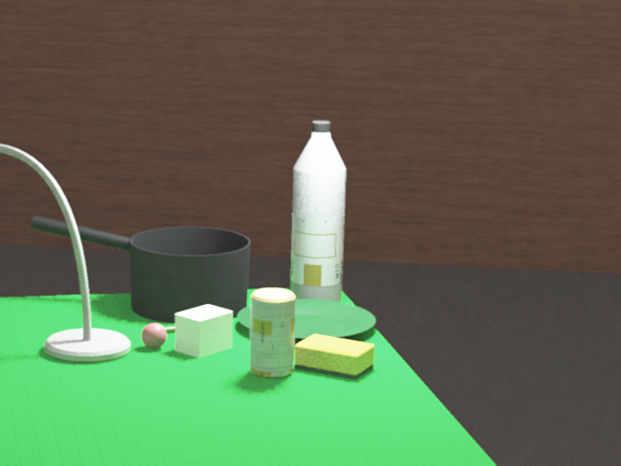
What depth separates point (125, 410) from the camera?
2.403 metres

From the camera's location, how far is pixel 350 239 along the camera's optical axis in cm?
605.8

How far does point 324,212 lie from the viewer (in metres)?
2.879

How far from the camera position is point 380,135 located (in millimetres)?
5965

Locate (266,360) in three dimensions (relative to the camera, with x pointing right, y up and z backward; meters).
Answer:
(-0.065, -0.187, -2.545)

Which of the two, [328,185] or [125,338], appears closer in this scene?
[125,338]

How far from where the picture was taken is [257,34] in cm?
591.3

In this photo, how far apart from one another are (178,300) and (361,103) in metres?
3.214

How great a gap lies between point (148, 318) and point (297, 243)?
11.09 inches

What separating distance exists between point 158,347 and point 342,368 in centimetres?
29.9

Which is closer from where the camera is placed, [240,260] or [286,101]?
[240,260]

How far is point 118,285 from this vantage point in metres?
5.667

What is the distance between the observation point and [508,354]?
506.7cm

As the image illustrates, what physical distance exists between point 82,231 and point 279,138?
3144 mm

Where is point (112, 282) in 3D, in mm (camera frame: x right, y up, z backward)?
(-652, -164, -5699)

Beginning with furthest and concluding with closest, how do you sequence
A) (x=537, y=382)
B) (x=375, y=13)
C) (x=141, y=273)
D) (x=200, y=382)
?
(x=375, y=13) → (x=537, y=382) → (x=141, y=273) → (x=200, y=382)

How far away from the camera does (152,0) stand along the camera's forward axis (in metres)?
5.911
